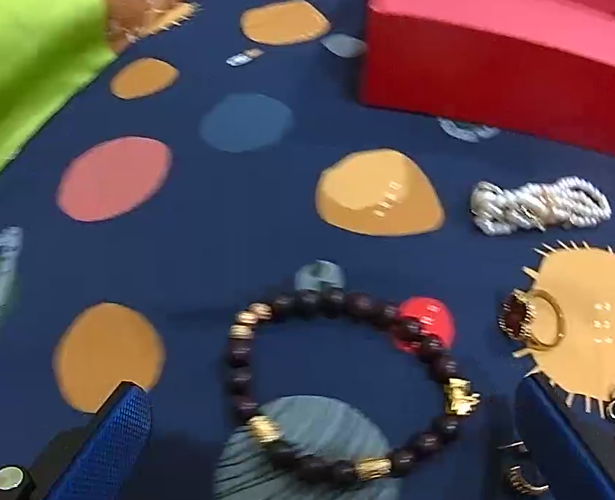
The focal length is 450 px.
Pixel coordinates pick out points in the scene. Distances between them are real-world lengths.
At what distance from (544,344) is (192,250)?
0.120 metres

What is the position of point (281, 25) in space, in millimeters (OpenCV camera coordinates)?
(-17, -138, 250)

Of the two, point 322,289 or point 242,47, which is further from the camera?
point 242,47

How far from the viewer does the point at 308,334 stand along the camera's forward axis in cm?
12.9

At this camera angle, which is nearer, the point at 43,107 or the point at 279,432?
the point at 279,432

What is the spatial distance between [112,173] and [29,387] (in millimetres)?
94

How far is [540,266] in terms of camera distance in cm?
14.2

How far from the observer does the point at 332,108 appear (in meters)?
0.195

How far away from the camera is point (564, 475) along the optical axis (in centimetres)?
7.7

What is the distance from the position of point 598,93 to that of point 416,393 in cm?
14.9

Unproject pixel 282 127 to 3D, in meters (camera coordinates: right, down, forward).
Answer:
(-0.011, -0.053, 0.187)

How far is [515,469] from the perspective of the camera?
0.103 m

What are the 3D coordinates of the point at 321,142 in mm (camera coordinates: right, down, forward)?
(6, -44, 181)

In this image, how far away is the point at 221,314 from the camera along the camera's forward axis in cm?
13.3

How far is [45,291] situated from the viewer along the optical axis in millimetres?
137

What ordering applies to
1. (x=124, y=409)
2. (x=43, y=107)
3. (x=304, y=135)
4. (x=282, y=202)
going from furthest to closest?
(x=43, y=107) → (x=304, y=135) → (x=282, y=202) → (x=124, y=409)

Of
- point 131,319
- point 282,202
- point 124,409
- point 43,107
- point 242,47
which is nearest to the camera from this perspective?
point 124,409

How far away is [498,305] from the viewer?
0.440 feet

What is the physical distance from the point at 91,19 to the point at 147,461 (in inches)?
9.48

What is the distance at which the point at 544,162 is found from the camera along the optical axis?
174 millimetres

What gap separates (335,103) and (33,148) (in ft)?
0.493

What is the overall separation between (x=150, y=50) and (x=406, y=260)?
0.201 metres
